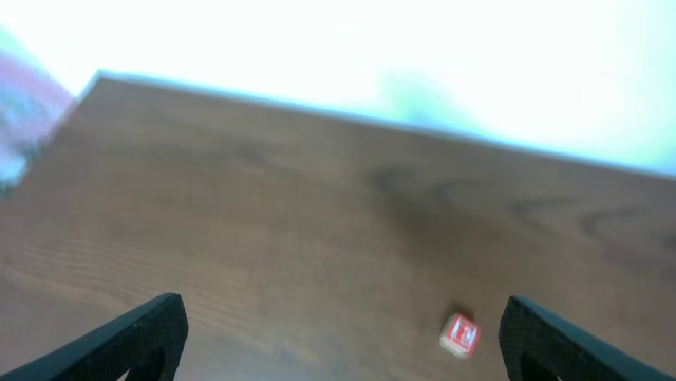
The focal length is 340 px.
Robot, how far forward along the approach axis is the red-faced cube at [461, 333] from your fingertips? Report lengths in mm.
198 millimetres
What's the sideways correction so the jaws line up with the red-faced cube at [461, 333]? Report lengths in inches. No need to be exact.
right by 5 inches
